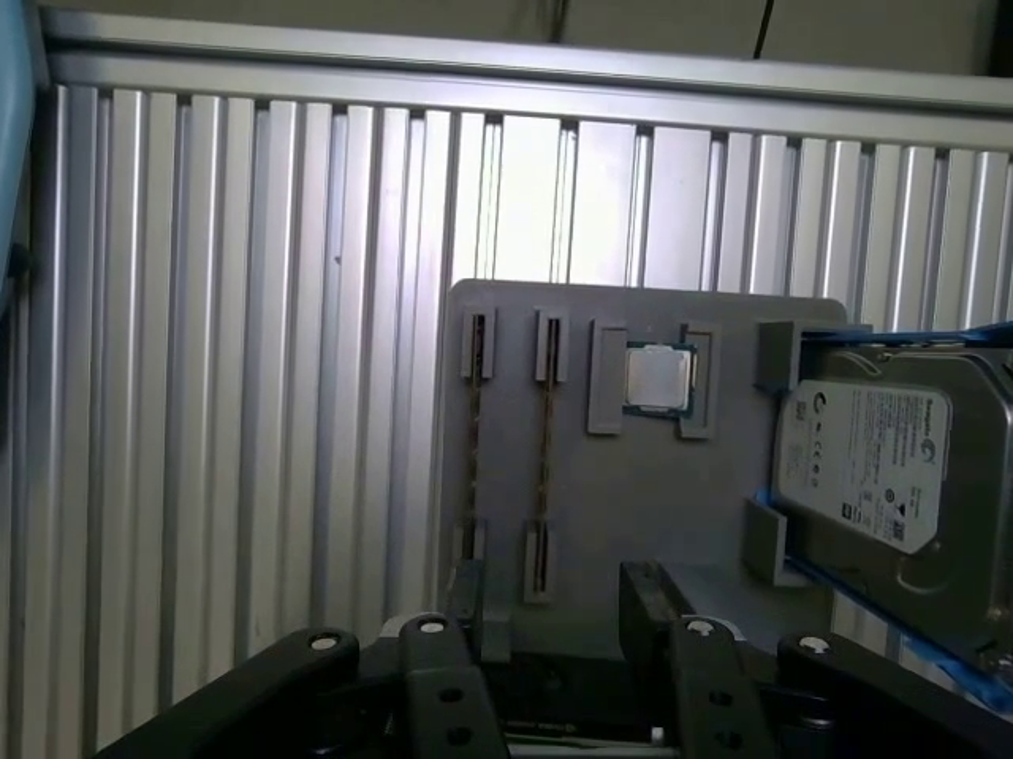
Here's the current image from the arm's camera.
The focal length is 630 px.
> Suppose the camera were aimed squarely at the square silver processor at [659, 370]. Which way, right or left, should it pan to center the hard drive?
Right
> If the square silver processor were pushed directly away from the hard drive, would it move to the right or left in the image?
Left
